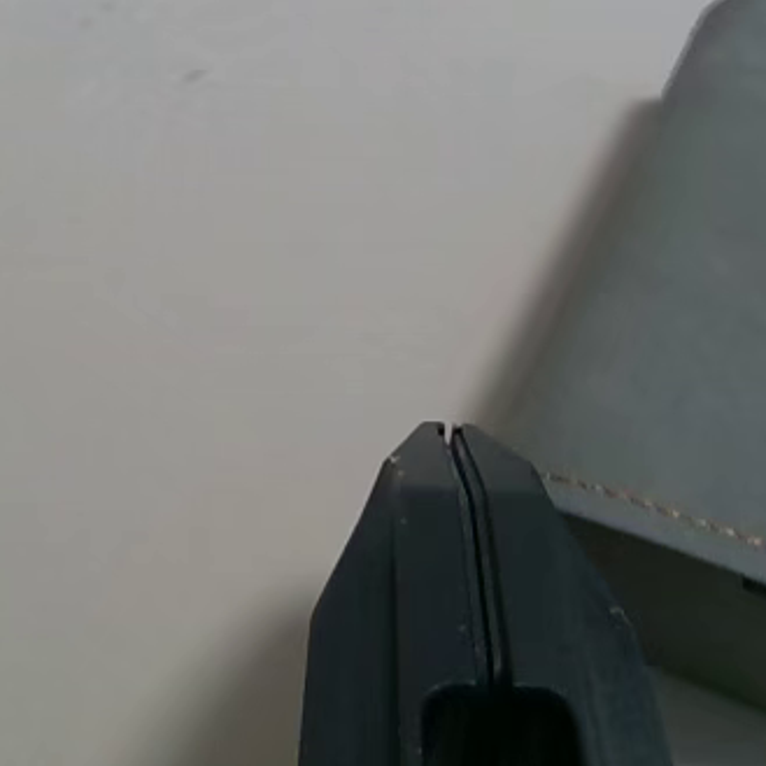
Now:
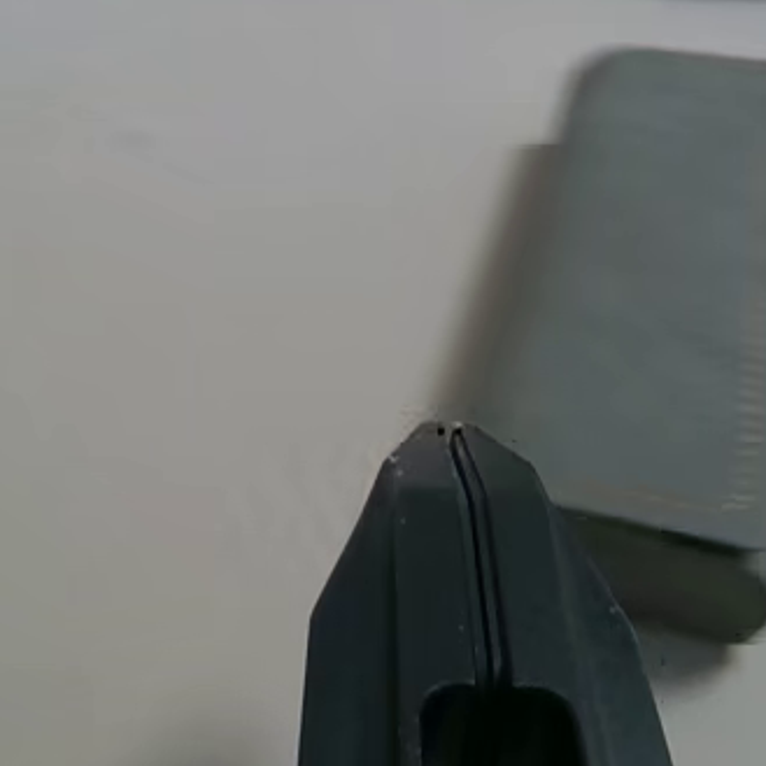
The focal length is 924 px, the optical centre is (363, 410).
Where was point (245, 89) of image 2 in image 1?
[319, 33]
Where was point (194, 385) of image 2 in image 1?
[215, 358]
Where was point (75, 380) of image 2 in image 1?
[85, 343]
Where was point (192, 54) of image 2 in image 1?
out of view
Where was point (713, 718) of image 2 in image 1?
out of view
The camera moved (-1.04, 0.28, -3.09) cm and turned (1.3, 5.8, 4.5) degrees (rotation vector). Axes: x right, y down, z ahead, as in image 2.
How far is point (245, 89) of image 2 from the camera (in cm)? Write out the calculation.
In image 1: (319, 33)
Lens distortion: small
Without the rotation = (319, 33) rotated by (-1.3, -5.8, -4.5) degrees = (197, 61)
Parallax in x = 197 - 245 = -48 px
Pixels from centre = 197 - 363 = -166 px
Depth = (focal length · move right - pixels from centre · move ahead) / parallax = (924 · (-1.04) - (-166) · (-3.09)) / (-48) = (-960.96 - 512.94) / (-48) = -1473.9 / (-48) = 30.7 cm
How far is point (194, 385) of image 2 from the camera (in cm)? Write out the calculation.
In image 1: (215, 358)
Lens distortion: small
Without the rotation = (215, 358) rotated by (-1.3, -5.8, -4.5) degrees = (115, 394)
Parallax in x = 115 - 194 = -79 px
Pixels from centre = 115 - 363 = -248 px
Depth = (focal length · move right - pixels from centre · move ahead) / parallax = (924 · (-1.04) - (-248) · (-3.09)) / (-79) = (-960.96 - 766.32) / (-79) = -1727.28 / (-79) = 21.9 cm
